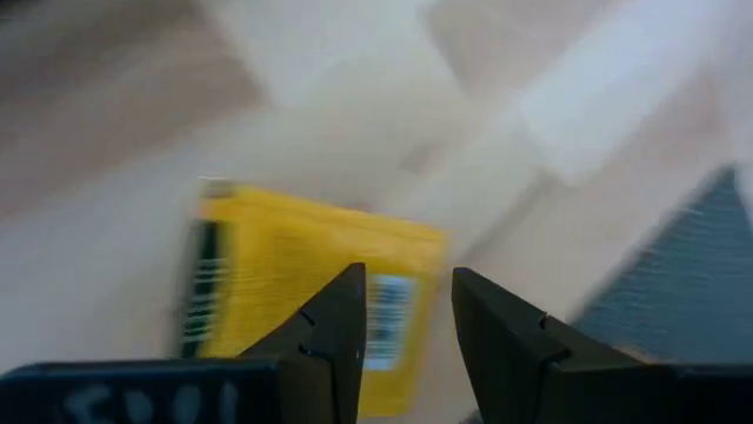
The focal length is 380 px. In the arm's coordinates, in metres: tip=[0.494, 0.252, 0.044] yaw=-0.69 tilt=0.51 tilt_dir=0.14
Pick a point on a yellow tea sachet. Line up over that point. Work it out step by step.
Yellow tea sachet: at (295, 271)
Going straight down, the gripper lands at: (401, 277)
Error right in the picture ≈ -0.032 m
Error up in the picture ≈ 0.003 m
Picture right, in the arm's axes = (cos(yaw), sin(yaw)) = (cos(-0.69), sin(-0.69)) = (0.771, -0.637)
Picture up, in the arm's axes = (-sin(yaw), cos(yaw)) = (0.637, 0.771)
Move = error right × picture right + error up × picture up = -0.032 × (0.771, -0.637) + 0.003 × (0.637, 0.771) = (-0.023, 0.023) m
New position = tip + move = (0.494, 0.252) + (-0.023, 0.023) = (0.471, 0.275) m
Length of the move = √((-0.023)² + 0.023²) = 0.033 m
Already lined up (within 0.02 m)? 0.033 ≥ 0.02, so no
